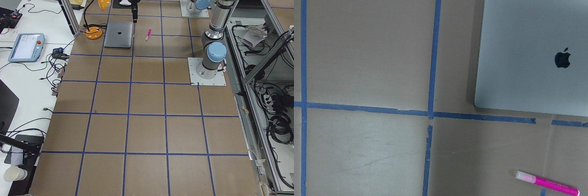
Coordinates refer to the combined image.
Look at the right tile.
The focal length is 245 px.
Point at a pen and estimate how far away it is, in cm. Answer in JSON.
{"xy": [547, 183], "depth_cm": 48.8}
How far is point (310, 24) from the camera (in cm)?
44.5
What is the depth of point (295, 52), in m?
0.451
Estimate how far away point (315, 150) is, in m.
0.478
